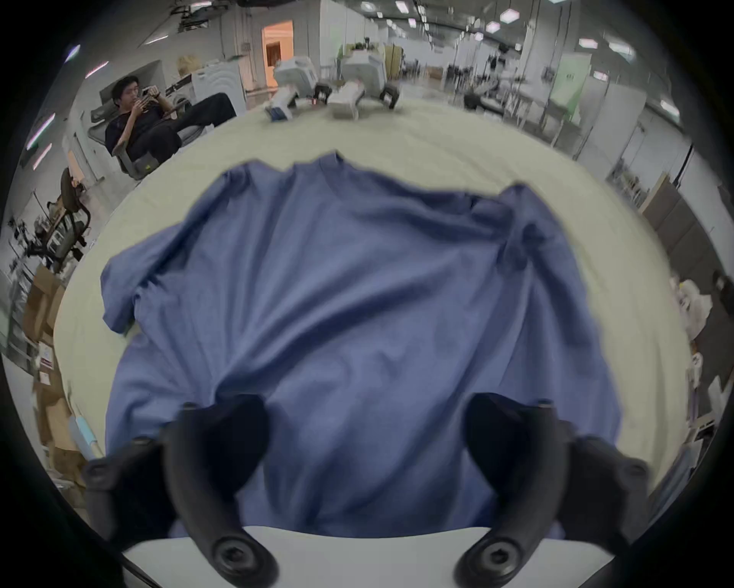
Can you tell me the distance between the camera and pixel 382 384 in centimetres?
13.7

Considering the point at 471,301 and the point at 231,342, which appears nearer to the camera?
the point at 231,342

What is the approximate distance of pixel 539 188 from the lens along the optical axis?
271 millimetres

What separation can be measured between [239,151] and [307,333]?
366 millimetres

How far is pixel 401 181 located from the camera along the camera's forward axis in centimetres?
22.5

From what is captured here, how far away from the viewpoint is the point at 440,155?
0.28 meters

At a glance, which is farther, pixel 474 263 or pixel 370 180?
pixel 370 180

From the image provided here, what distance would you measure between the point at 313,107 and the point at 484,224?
54.9cm

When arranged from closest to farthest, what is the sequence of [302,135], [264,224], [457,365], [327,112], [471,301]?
[457,365], [471,301], [264,224], [302,135], [327,112]

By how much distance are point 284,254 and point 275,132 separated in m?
0.34

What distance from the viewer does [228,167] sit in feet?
0.83

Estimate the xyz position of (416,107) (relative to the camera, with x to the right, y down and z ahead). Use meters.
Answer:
(0.143, -0.545, 0.464)

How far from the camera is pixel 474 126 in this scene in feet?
1.39

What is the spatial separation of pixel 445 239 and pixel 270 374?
195 millimetres

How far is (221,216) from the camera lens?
0.692 ft

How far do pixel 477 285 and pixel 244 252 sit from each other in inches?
8.58

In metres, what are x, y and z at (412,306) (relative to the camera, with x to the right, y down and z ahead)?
(0.036, 0.009, 0.168)

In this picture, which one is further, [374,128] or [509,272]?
[374,128]

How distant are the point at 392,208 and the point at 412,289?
0.09 metres

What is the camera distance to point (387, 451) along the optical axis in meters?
0.12

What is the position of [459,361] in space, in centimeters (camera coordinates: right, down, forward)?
(6.8, 4.8, 14.5)

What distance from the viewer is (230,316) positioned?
156 mm

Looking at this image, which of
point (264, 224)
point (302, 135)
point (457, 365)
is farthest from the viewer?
point (302, 135)
